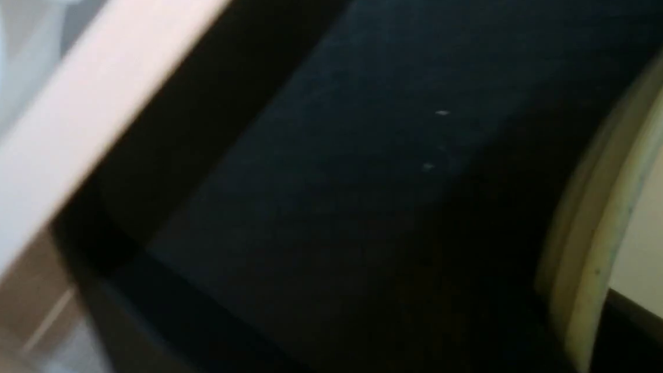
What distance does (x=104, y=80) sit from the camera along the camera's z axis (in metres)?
0.110

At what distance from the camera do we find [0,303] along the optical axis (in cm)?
19.0

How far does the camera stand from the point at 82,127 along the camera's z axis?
0.112m

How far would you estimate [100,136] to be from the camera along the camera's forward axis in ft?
0.371

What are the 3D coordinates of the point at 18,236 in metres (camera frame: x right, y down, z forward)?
(-0.067, 0.011, 0.114)

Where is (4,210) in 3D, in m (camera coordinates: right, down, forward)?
(-0.070, 0.005, 0.114)

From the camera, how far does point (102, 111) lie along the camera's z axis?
0.112 meters

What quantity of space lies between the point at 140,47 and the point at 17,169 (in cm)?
3.7

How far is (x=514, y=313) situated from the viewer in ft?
0.325

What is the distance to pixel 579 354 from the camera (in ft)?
0.324

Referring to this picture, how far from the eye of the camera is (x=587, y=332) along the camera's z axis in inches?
3.89

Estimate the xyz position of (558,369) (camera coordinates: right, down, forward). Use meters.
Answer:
(0.037, 0.030, 0.087)

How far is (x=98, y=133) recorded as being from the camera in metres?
0.113
